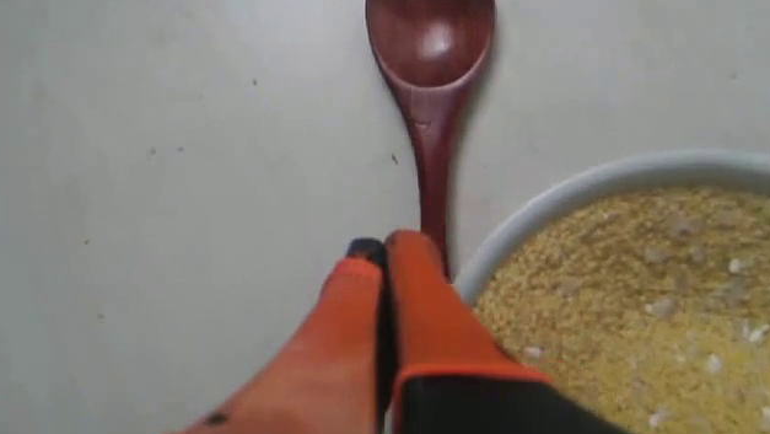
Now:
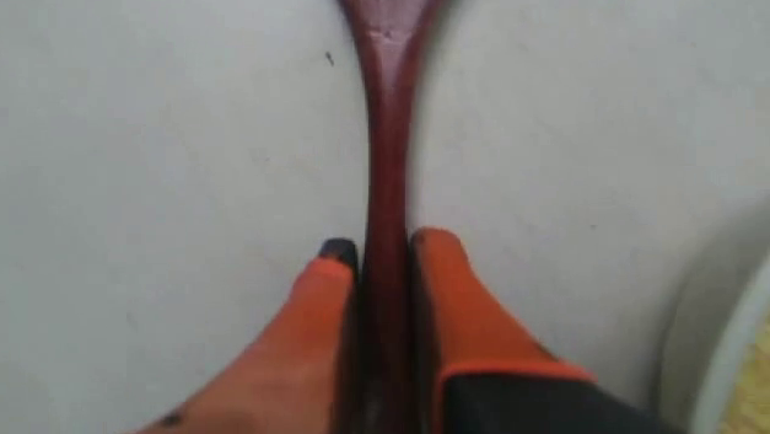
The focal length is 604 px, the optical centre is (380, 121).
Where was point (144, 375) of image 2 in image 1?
hidden
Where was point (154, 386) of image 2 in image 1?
hidden
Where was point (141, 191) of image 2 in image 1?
[278, 258]
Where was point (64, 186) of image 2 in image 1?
[228, 254]
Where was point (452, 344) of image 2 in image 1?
on the gripper
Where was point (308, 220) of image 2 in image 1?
hidden
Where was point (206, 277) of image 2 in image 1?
hidden
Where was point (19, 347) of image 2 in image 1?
[196, 368]
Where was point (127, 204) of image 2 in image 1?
[268, 267]
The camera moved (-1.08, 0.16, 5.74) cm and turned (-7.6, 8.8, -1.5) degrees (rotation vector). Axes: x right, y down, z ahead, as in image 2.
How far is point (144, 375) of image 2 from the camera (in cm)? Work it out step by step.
In image 1: hidden, so can't triangulate
Depth by eye ≈ 13.5 cm
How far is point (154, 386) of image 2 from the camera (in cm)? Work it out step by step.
In image 1: hidden, so can't triangulate
Depth by eye ≈ 13.5 cm
